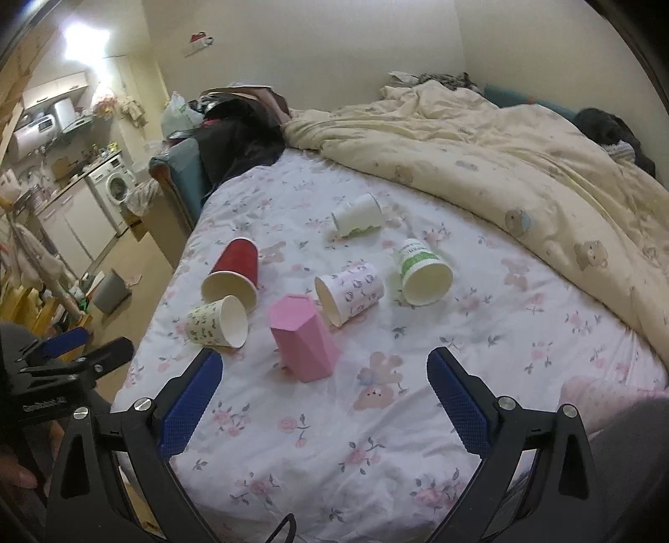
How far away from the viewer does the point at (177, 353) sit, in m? The distance from the camera to the point at (177, 353) comes out to 0.329 meters.
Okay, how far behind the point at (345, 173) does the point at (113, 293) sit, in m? The point at (113, 293) is farther from the camera than the point at (345, 173) by 0.523 meters.
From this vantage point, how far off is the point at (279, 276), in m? The camera sees the point at (279, 276) at a depth of 0.425 meters.
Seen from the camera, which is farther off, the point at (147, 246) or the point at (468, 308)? Of the pair the point at (147, 246) and the point at (468, 308), the one farther out is the point at (147, 246).
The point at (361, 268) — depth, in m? Along the camera's viewing axis, the point at (361, 268) is 0.321 meters out.
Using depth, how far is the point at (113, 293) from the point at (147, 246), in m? In the real scene, the point at (113, 293) and the point at (147, 246) are separated by 0.594 meters, point to point.
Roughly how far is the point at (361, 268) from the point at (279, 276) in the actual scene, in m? The point at (361, 268) and the point at (279, 276) sit about 0.160 meters from each other.
